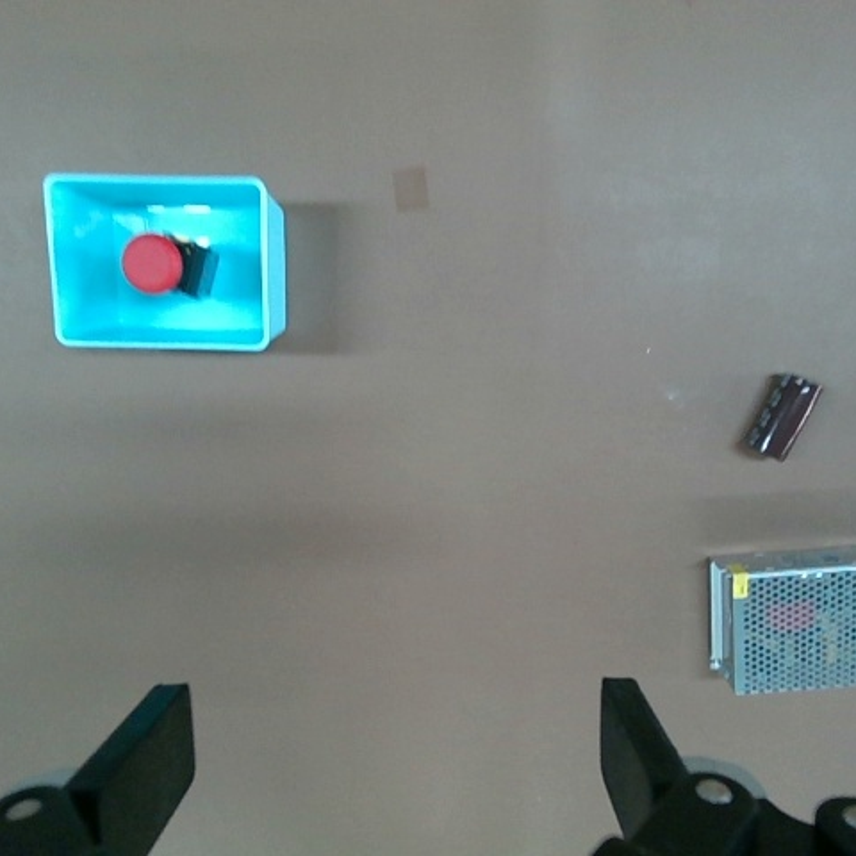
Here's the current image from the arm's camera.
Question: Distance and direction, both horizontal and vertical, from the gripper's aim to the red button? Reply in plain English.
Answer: Needs 177 millimeters left and 150 millimeters up to point at the red button.

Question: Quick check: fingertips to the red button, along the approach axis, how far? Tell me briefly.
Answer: Roughly 288 millimeters ahead of the tips.

